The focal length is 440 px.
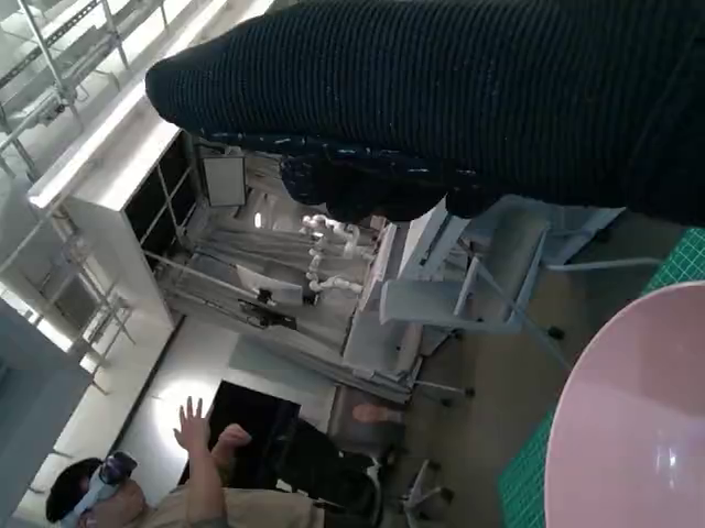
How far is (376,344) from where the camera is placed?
120.05 inches

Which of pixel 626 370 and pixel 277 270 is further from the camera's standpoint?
pixel 277 270

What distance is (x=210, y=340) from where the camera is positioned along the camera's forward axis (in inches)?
172.19

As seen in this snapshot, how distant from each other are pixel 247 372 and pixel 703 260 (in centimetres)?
422.7

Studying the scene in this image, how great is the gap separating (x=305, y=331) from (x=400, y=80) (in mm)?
4225

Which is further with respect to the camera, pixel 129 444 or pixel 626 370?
pixel 129 444

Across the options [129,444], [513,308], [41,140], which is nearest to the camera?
[513,308]

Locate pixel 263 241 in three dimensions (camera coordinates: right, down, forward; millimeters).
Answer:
(-923, -221, 4685)

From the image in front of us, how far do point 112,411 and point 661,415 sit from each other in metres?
4.448

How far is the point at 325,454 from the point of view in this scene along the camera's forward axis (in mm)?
2651

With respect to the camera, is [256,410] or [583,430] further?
[256,410]

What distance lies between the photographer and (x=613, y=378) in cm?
28.6

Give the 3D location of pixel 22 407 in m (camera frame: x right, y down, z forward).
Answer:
(-2.014, 0.891, 2.705)

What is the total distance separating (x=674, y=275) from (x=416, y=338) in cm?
255.9

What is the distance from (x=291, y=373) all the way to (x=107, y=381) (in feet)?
5.455

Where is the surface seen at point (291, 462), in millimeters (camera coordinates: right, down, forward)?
(-349, 1168, 2573)

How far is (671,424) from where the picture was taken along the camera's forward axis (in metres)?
0.285

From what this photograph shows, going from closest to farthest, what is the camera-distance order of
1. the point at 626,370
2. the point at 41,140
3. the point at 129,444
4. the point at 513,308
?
the point at 626,370 → the point at 513,308 → the point at 41,140 → the point at 129,444

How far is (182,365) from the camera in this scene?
13.818 ft

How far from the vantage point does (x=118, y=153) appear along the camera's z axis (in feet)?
10.070

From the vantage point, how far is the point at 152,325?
4336mm

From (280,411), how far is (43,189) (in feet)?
8.204

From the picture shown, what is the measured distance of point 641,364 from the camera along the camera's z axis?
0.900ft
